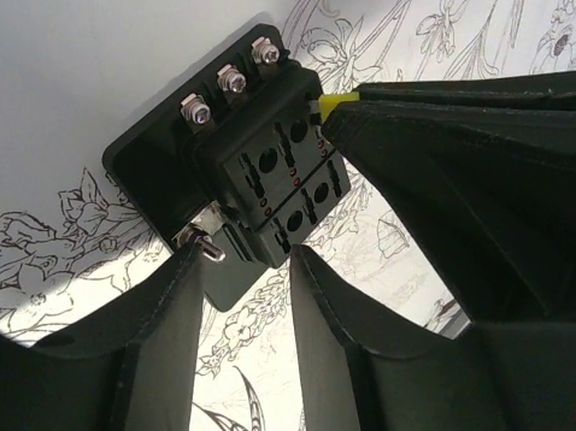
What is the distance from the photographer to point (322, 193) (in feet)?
0.559

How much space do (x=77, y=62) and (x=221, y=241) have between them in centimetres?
7.7

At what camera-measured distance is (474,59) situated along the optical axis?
0.876ft

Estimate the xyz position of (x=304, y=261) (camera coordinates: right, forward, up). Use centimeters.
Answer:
(0.4, 12.4, -1.2)

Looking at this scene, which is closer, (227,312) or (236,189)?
(236,189)

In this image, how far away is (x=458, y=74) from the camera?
260 mm

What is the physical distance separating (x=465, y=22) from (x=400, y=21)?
61 millimetres

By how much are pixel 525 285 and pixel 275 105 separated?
0.285 feet

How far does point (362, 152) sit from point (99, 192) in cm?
7.9

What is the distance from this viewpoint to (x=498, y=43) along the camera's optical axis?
11.07 inches

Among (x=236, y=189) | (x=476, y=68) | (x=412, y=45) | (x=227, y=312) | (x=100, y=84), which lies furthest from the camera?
(x=476, y=68)

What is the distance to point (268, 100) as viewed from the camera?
142mm

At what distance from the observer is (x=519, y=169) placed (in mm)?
113

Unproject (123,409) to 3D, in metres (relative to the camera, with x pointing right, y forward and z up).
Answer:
(-0.023, 0.066, -0.028)

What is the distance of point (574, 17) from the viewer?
0.356m

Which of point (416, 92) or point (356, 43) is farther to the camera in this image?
point (356, 43)

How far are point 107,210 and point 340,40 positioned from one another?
0.109 m

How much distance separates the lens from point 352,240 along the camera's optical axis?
245mm

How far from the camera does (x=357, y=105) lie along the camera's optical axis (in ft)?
0.460

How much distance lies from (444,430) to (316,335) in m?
0.053

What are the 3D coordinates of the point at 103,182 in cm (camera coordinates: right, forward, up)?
(-5.3, 13.1, 1.0)

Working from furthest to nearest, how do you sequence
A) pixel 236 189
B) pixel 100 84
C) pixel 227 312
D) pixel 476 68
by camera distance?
pixel 476 68 > pixel 227 312 > pixel 236 189 > pixel 100 84
